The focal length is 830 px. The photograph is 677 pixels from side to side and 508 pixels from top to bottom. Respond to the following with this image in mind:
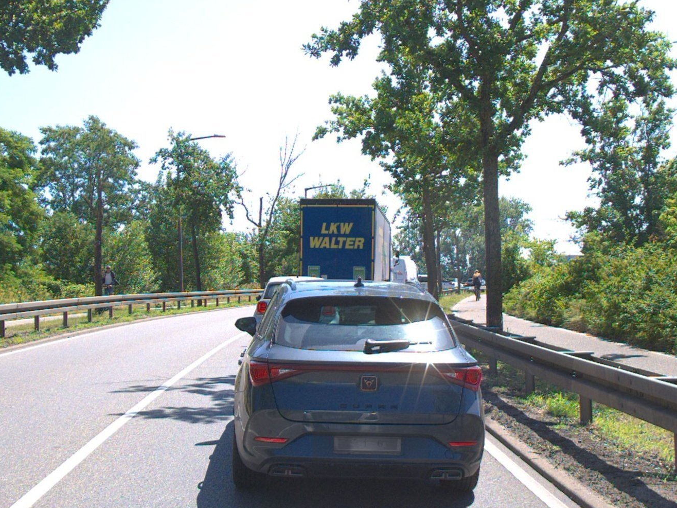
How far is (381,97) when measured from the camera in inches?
1036

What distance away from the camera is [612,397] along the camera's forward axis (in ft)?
21.5

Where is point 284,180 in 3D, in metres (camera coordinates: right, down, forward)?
(-3.33, -4.34, 51.29)

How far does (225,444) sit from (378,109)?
20.4 meters

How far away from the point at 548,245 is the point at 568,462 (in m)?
34.9

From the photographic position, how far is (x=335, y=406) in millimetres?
4825

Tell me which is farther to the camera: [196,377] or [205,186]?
[205,186]

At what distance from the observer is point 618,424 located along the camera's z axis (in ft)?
25.7

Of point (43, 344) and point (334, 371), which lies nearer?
point (334, 371)

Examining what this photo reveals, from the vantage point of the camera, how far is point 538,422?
7.90 meters

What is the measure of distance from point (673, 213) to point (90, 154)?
5072 cm

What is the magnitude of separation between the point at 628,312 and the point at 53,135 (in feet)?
180

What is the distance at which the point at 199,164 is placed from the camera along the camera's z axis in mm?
38995

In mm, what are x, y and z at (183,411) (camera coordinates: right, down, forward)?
(-1709, 1660, 9076)

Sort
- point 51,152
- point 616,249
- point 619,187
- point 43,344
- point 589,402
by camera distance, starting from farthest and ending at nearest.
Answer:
point 51,152 → point 619,187 → point 616,249 → point 43,344 → point 589,402

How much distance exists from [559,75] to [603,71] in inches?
33.9

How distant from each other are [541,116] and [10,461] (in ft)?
41.1

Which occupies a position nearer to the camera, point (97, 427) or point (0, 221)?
point (97, 427)

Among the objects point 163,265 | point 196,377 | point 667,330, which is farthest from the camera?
point 163,265

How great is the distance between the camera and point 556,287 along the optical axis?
2316 cm

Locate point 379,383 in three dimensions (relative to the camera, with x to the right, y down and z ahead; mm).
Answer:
(242, 729, 4897)

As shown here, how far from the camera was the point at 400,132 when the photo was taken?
80.3ft

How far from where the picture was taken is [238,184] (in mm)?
48624
